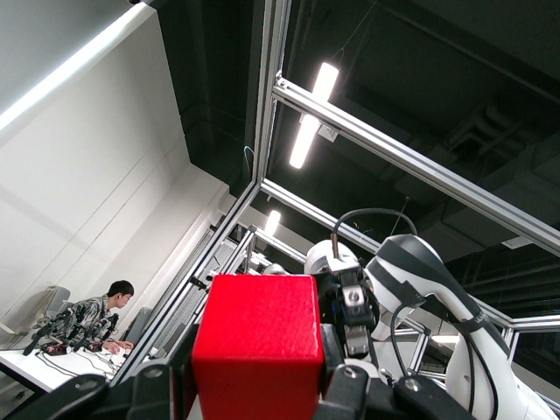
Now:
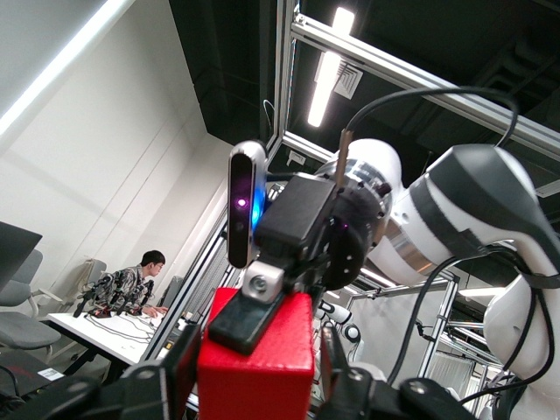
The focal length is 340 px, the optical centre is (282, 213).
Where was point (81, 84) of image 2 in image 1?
[65, 109]
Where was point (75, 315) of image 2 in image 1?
[25, 353]
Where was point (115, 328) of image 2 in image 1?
[68, 368]
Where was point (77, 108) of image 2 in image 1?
[57, 131]
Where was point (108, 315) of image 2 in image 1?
[64, 352]
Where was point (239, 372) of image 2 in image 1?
moved
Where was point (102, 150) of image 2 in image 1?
[80, 174]
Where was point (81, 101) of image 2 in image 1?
[63, 125]
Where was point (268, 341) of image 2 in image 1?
moved
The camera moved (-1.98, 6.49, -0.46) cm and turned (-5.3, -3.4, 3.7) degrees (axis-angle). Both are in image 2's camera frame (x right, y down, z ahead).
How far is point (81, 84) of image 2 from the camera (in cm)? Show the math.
In image 1: (65, 109)
Lens distortion: small
Without the rotation = (65, 109) rotated by (5.3, 3.4, -3.7) degrees = (79, 92)
Parallax in y = 92 − 84 = 8 px, too small to triangulate
Depth by eye ≈ 279.1 cm
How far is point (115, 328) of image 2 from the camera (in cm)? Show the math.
In image 1: (68, 368)
Lens distortion: small
Without the rotation = (68, 368) rotated by (5.3, 3.4, -3.7) degrees = (111, 339)
Parallax in y = 339 − 328 = 11 px
Pixels from centre = 339 − 213 = 126 px
Depth = (focal length × move down − pixels from centre × move ahead) / parallax = (340 × 6.49 − 126 × (-0.46)) / 11 = (2206.6 − (-57.96)) / 11 = 2264.56 / 11 = 205.9 cm
